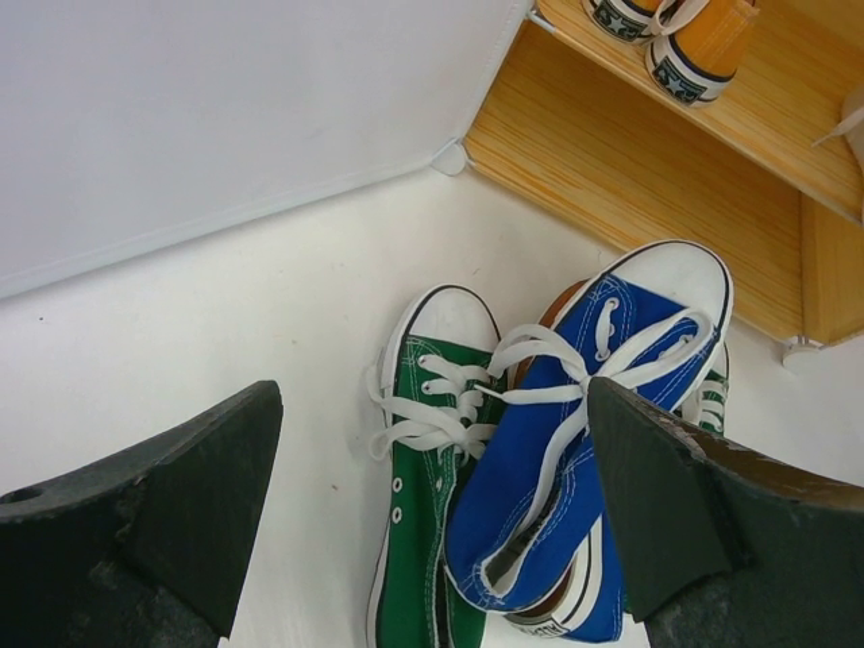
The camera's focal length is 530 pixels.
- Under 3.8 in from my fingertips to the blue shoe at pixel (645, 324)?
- No
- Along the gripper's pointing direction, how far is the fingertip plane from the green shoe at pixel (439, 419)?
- 2.7 in.
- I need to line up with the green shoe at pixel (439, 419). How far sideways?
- From here, 0.1 in to the right.
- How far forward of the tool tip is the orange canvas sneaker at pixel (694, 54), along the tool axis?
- About 11.4 in, forward only.
